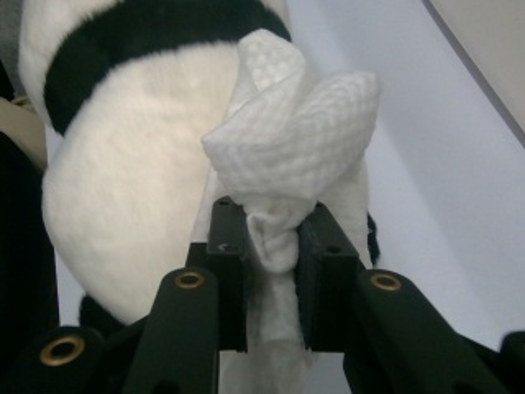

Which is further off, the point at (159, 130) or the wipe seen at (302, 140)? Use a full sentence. Of the point at (159, 130) and the wipe seen at (302, 140), the camera is farther from the point at (159, 130).
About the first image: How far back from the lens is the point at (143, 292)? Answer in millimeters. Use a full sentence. Along the camera's viewing axis, the point at (143, 292) is 124 mm out.
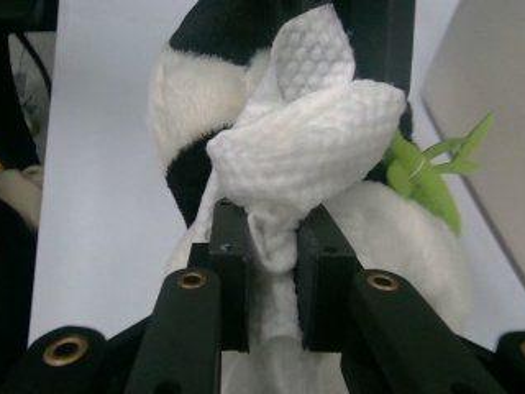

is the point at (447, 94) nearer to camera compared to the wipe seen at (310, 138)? no
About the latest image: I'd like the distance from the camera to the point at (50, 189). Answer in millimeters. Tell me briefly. The point at (50, 189) is at a depth of 269 mm.
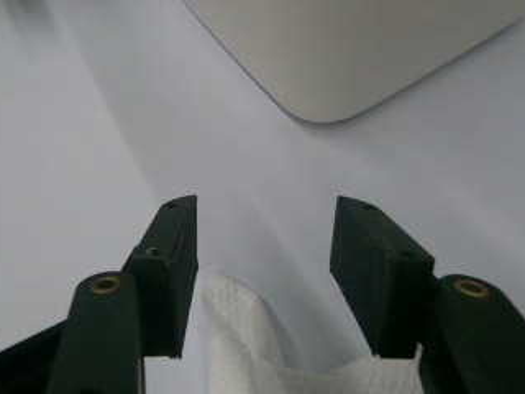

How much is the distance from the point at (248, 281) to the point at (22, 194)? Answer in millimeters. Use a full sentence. The actual distance between the point at (248, 281) and the point at (22, 194) is close to 160 mm.
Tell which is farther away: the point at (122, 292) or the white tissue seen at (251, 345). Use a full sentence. Of the point at (122, 292) and the white tissue seen at (251, 345), the more distant from the viewpoint is the white tissue seen at (251, 345).
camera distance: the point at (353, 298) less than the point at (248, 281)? yes
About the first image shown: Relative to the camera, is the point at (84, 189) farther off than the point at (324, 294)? yes
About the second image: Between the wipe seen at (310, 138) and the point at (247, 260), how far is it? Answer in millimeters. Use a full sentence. The real-world distance between the point at (247, 260) and the wipe seen at (310, 138) is approximately 29 mm.
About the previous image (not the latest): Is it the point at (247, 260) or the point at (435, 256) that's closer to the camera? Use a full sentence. For the point at (247, 260) versus the point at (435, 256), closer to the camera is the point at (247, 260).
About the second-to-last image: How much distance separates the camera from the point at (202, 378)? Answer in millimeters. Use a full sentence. The distance between the lens and the point at (202, 378) is 47 mm.
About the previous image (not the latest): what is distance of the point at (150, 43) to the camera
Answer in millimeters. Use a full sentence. In camera coordinates, the point at (150, 43) has a depth of 364 mm.
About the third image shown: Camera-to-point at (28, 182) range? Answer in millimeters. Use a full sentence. The range from the camera to the point at (28, 182) is 219 mm.
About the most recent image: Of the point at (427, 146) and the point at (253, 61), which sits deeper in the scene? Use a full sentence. Seen from the camera, of the point at (427, 146) and the point at (253, 61) the further one is the point at (253, 61).
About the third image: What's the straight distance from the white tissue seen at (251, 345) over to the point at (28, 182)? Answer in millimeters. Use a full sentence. The white tissue seen at (251, 345) and the point at (28, 182) sit about 178 mm from each other.
